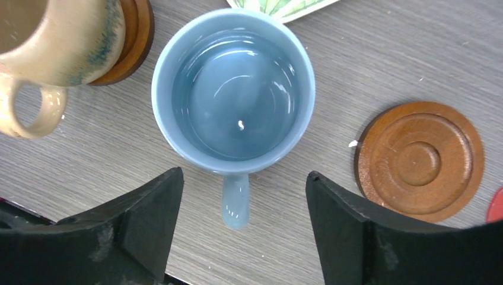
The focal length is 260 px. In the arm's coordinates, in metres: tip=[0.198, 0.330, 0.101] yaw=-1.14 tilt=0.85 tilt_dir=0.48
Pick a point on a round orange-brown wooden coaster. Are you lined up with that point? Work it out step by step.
Round orange-brown wooden coaster: at (420, 157)
Going straight down, the gripper lands at: (243, 176)
Error right in the image ~ 0.152 m
Error up in the image ~ 0.006 m
Image right, in the arm's axes = (cos(yaw), sin(yaw)) = (cos(-1.14), sin(-1.14)) = (0.418, -0.909)
Image up, in the arm's axes = (-sin(yaw), cos(yaw)) = (0.909, 0.418)
Move = error right * image right + error up * image up = 0.152 * (0.418, -0.909) + 0.006 * (0.909, 0.418) = (0.069, -0.136) m
New position = tip + move = (0.198, 0.330) + (0.069, -0.136) = (0.267, 0.194) m
Distance to move = sqrt(0.069**2 + (-0.136)**2) = 0.153 m
Lined up (within 0.02 m)? 0.153 >= 0.02, so no
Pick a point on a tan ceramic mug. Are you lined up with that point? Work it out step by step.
Tan ceramic mug: at (61, 35)
Going straight down, the gripper lands at: (243, 176)
Error right in the image ~ -0.106 m
Error up in the image ~ 0.083 m
Image right, in the arm's axes = (cos(yaw), sin(yaw)) = (cos(-1.14), sin(-1.14)) = (0.418, -0.909)
Image up, in the arm's axes = (-sin(yaw), cos(yaw)) = (0.909, 0.418)
Move = error right * image right + error up * image up = -0.106 * (0.418, -0.909) + 0.083 * (0.909, 0.418) = (0.031, 0.131) m
New position = tip + move = (0.198, 0.330) + (0.031, 0.131) = (0.229, 0.461) m
Distance to move = sqrt(0.031**2 + 0.131**2) = 0.135 m
Lined up (within 0.02 m)? 0.135 >= 0.02, so no
